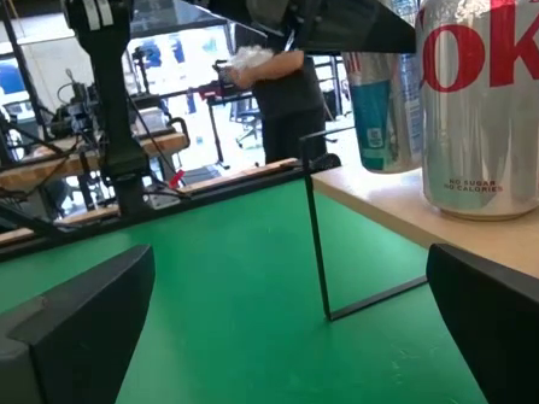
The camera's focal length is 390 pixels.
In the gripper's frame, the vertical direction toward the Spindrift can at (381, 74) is up.
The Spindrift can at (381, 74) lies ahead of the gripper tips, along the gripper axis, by 166 mm.
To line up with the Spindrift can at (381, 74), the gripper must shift right.
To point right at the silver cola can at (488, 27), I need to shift 85 mm right and 66 mm up.
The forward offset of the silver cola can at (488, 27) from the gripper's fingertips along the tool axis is 86 mm.
